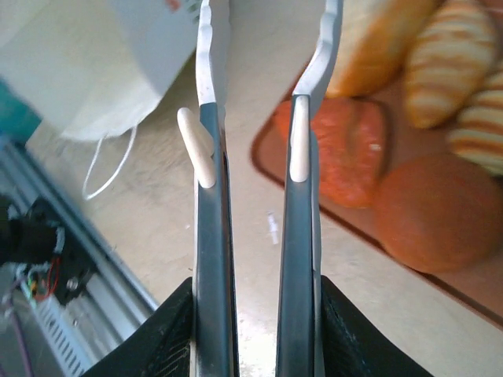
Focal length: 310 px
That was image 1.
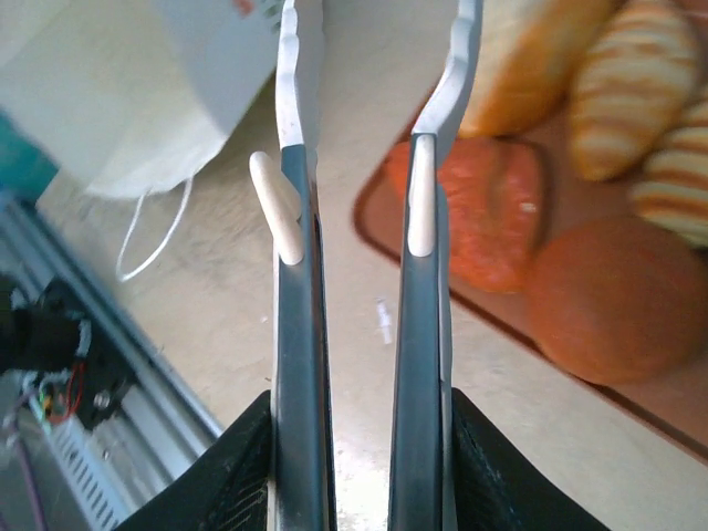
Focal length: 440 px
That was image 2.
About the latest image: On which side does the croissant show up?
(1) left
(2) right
(2)
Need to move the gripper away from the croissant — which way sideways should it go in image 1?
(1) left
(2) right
(1)
